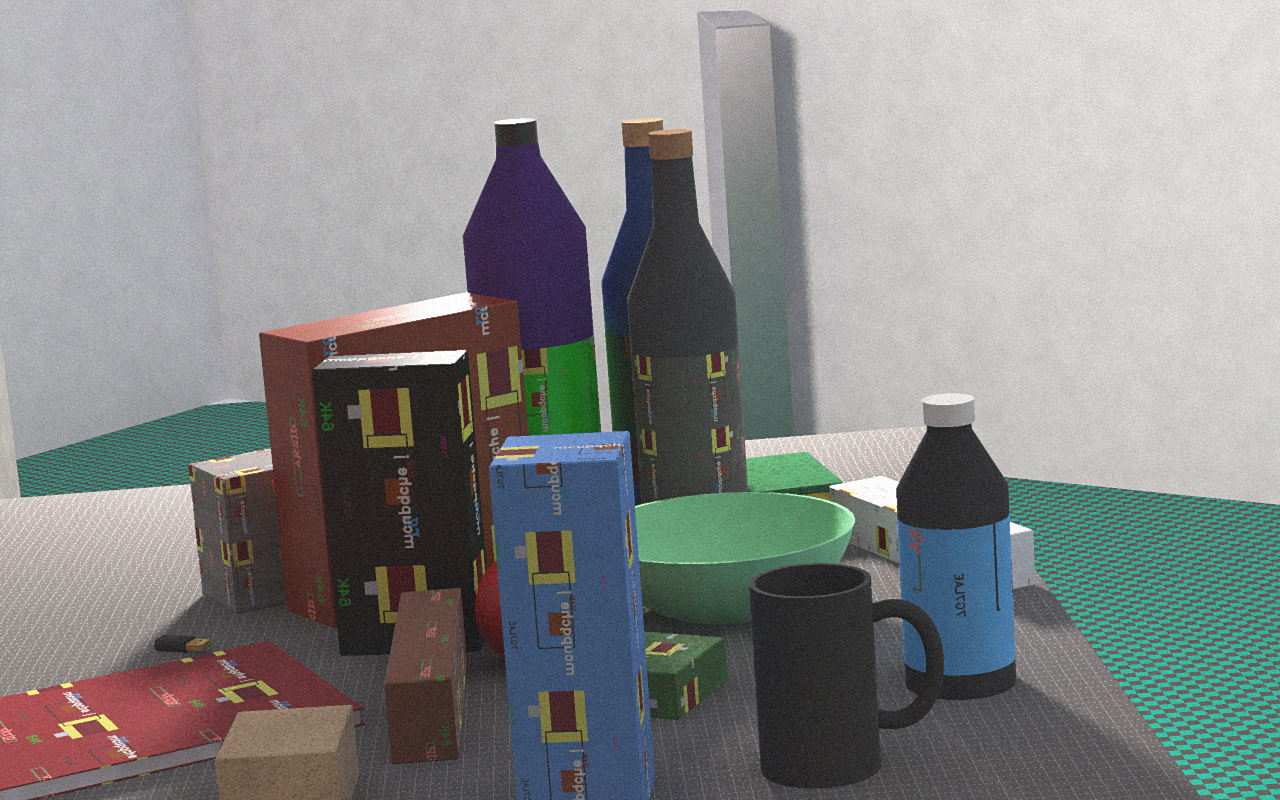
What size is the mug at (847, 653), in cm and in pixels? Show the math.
True size ≈ 11.8 cm
Edges: (842, 564), (856, 782)
Apparent size = √((856 - 842)² + (782 - 564)²) = 218 px
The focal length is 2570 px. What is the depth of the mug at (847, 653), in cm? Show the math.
Distance from the camera = focal length × true size / apparent size = 2570 × 11.8 / 218 = 139.1 cm
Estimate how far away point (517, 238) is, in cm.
179.1
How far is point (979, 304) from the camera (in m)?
4.865
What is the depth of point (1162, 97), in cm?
455.1
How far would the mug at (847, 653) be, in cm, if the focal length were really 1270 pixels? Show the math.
Distance from the camera = focal length × true size / apparent size = 1270 × 11.8 / 218 = 68.7 cm
